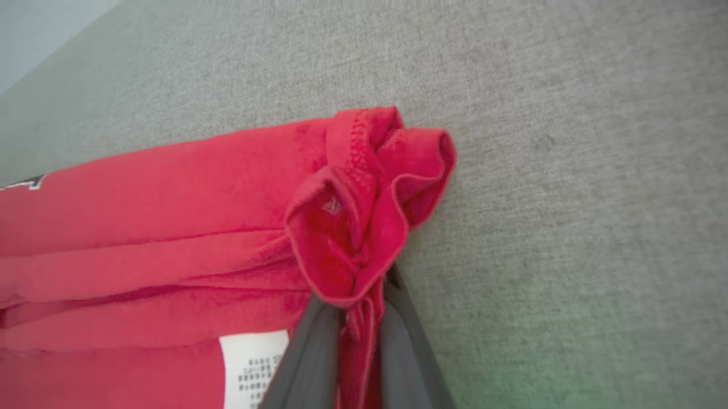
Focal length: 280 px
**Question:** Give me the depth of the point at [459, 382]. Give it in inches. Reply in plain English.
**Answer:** The point at [459, 382] has a depth from the camera of 3.3 inches.

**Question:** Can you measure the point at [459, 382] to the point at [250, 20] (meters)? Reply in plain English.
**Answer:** As the crow flies, the point at [459, 382] to the point at [250, 20] is 0.186 meters.

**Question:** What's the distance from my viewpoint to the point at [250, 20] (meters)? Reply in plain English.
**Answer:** From the viewpoint of this photo, the point at [250, 20] is 0.141 meters away.

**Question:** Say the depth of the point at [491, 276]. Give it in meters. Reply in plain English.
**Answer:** The estimated depth of the point at [491, 276] from the camera is 0.085 meters.

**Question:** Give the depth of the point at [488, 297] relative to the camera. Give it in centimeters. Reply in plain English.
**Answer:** The depth of the point at [488, 297] is 8.5 centimeters.

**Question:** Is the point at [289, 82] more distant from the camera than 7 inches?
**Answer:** no

